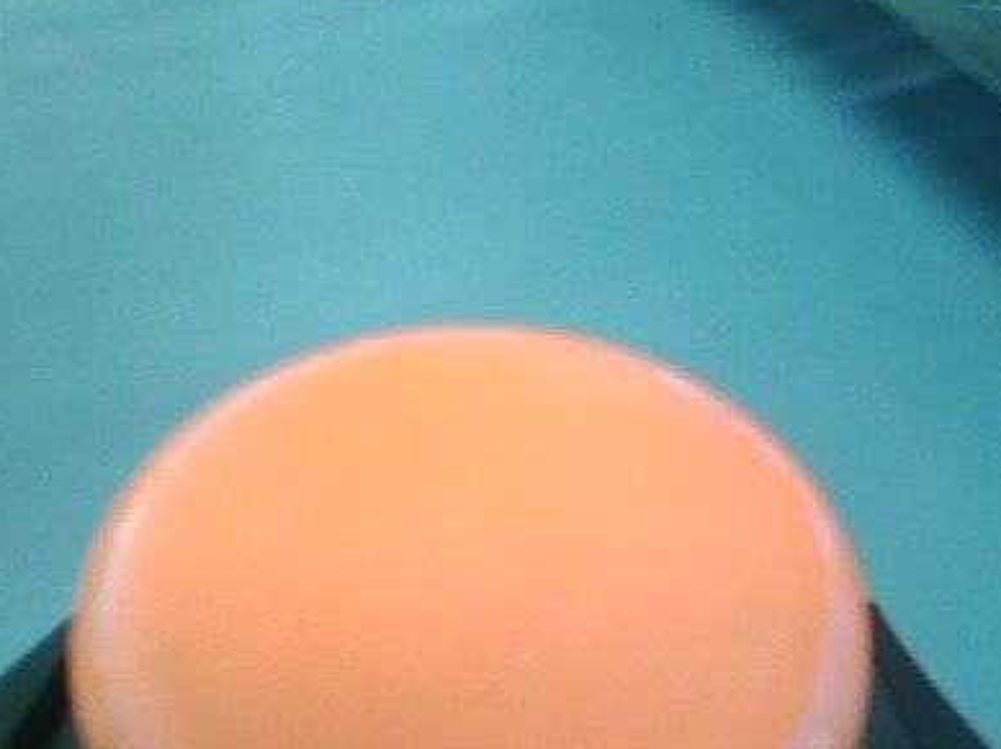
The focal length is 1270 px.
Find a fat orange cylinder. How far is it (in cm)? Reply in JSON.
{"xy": [472, 619], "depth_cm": 7.8}
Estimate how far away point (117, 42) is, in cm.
227.9
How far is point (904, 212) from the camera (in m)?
1.809
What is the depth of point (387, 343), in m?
0.100
